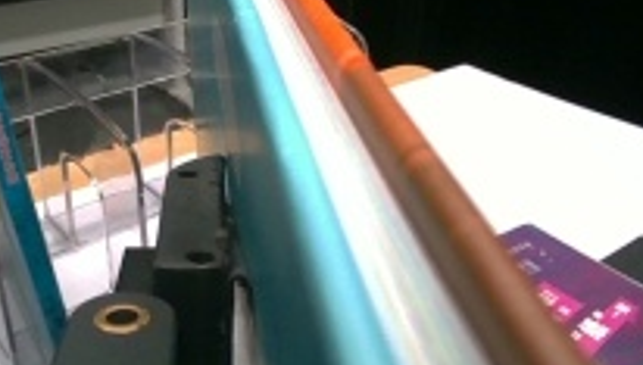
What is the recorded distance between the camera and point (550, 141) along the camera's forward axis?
0.629 m

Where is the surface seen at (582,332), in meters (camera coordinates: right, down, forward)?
(0.122, 0.072, 0.351)

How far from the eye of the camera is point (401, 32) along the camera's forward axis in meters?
1.766

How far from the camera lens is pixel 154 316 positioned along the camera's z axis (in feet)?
0.255

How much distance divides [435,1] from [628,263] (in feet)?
4.555

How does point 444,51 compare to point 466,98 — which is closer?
point 466,98

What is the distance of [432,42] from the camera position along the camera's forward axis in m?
1.763

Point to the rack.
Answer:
(88,135)

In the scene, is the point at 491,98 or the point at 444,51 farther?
the point at 444,51

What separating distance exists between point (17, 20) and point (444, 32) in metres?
1.156

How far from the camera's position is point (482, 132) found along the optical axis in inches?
25.02

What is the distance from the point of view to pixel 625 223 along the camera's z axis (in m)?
0.526

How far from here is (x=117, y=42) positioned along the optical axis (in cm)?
43.5

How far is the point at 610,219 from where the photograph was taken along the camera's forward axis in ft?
1.730

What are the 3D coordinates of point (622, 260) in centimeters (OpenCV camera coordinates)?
(16.8, 4.4, 41.9)

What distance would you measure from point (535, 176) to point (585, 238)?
0.082 meters

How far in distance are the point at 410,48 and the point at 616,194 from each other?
125.8 centimetres
